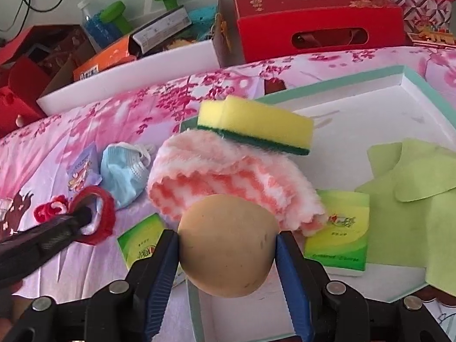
Find the distance between the light green cloth at (433,217) and the camera. A rough figure will do.

Estimated at 15 centimetres.

Straight-line distance, the light green cloth at (433,217) to the yellow sponge at (246,121)? A rough figure will do.

That's roughly 16 centimetres.

need width of the yellow sponge at (246,121)
A rough figure will do.

Probably around 3 centimetres.

What's the range from the camera to the yellow sponge at (246,121)? A rough figure will do.

Close to 18 centimetres.

